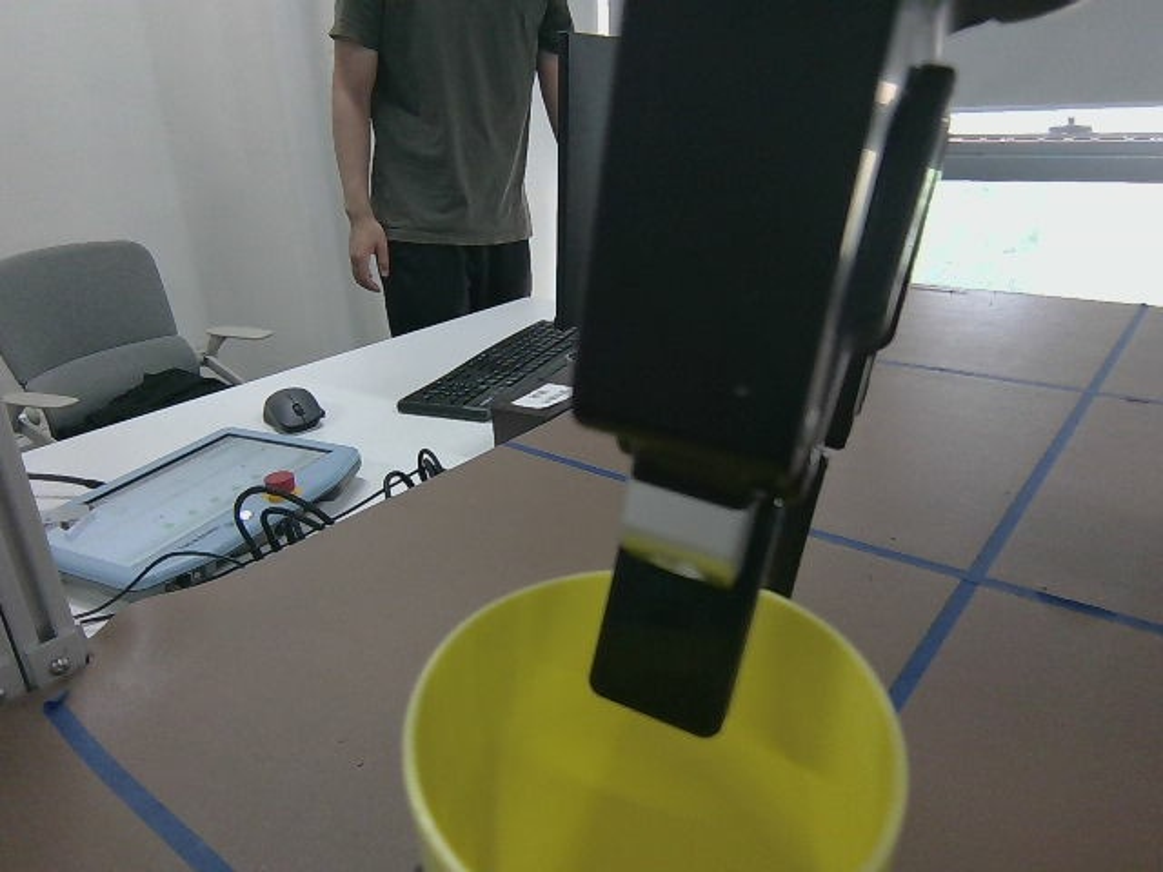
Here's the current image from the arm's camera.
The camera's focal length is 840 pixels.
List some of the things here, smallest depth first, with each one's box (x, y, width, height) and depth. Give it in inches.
1. black computer mouse: [263, 387, 62, 45], 43.2 in
2. black computer keyboard: [398, 322, 180, 99], 45.4 in

